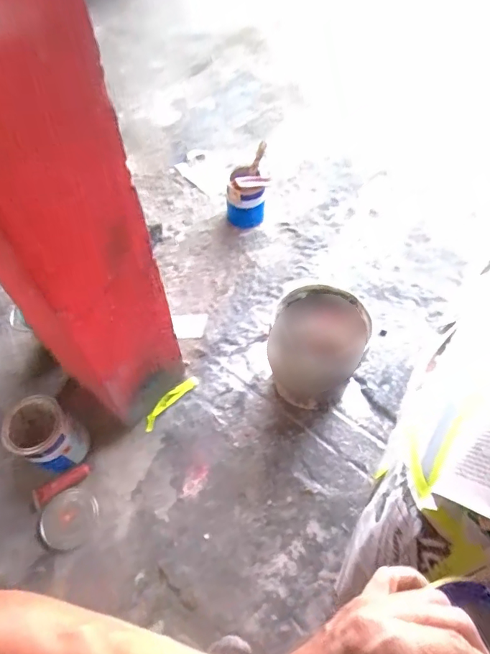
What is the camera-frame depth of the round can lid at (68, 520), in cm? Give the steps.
Edges: (68, 489), (68, 552)
Real size across the view: about 17.8 cm
Size in the image = 552 - 489 = 63 px
Focal length: about 460 px
Depth = focal length * real size / size in the image = 460 * 17.8 / 63 = 130.0 cm
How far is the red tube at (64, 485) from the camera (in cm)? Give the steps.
Edges: (32, 503), (89, 465)
Real size across the view: about 20.3 cm
Size in the image = sqrt((89 - 32)^2 + (503 - 465)^2) = 69 px
Depth = focal length * real size / size in the image = 460 * 20.3 / 69 = 135.3 cm
